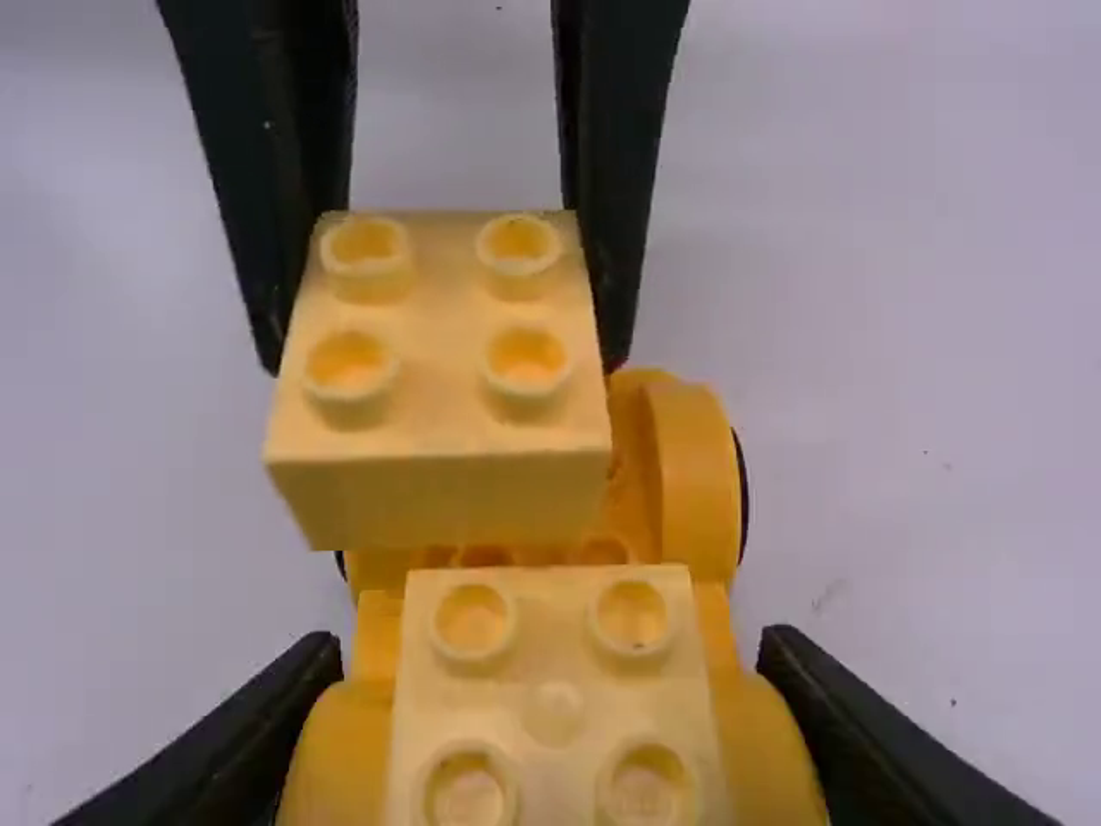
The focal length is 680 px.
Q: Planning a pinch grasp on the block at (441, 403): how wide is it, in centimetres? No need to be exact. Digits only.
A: 3
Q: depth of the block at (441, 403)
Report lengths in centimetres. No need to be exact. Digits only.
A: 6
